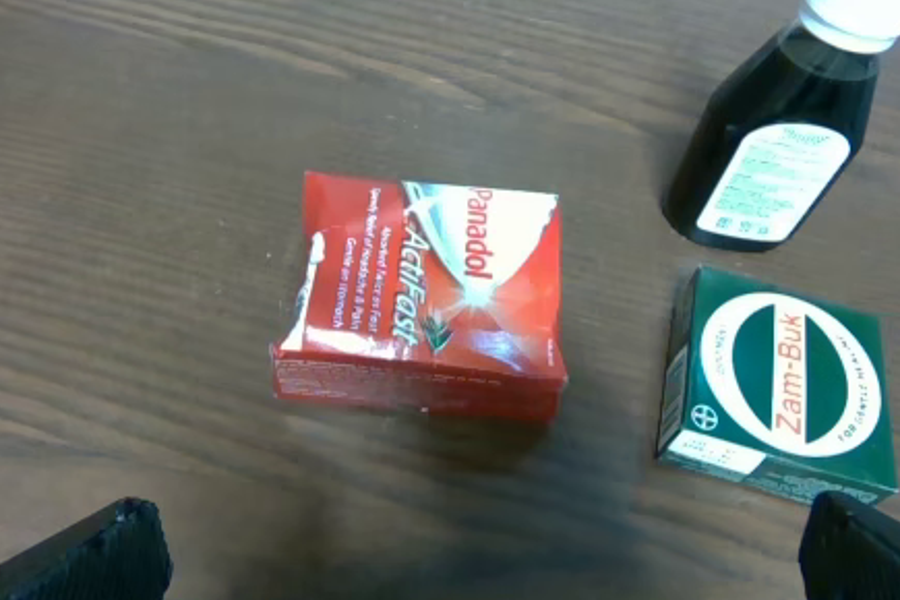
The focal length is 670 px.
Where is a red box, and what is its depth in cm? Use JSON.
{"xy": [425, 332], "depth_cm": 19.2}
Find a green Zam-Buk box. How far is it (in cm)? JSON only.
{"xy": [774, 396], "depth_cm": 19.8}
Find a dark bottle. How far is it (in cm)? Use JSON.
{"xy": [783, 125], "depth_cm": 21.0}
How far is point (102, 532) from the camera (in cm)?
8.1
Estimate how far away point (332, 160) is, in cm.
26.8
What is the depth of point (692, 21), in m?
0.346
